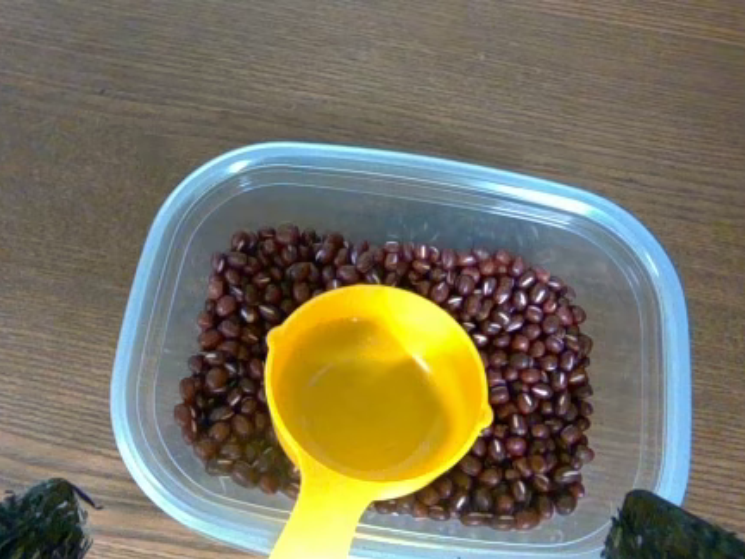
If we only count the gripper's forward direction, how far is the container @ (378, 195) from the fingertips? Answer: 10.8 cm.
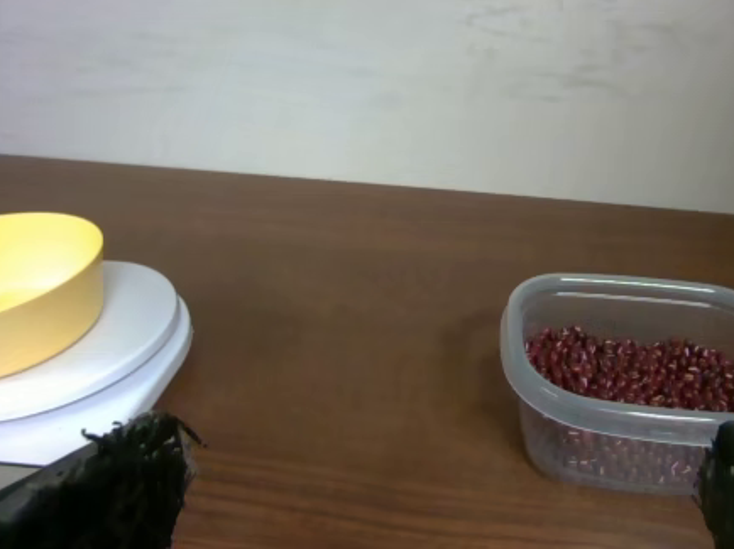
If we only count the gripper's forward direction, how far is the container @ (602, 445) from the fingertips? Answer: 13.0 cm.
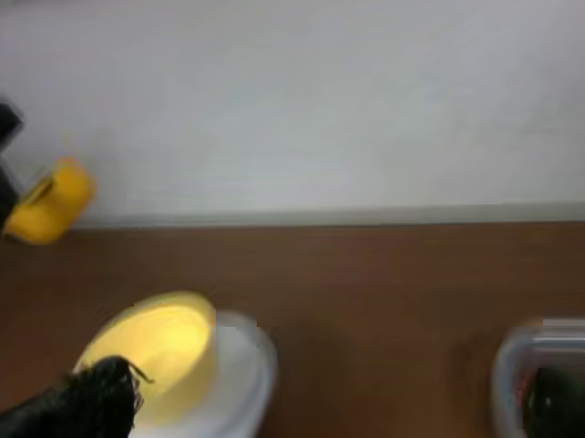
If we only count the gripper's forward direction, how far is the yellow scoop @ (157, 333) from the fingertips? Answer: 25.3 cm.
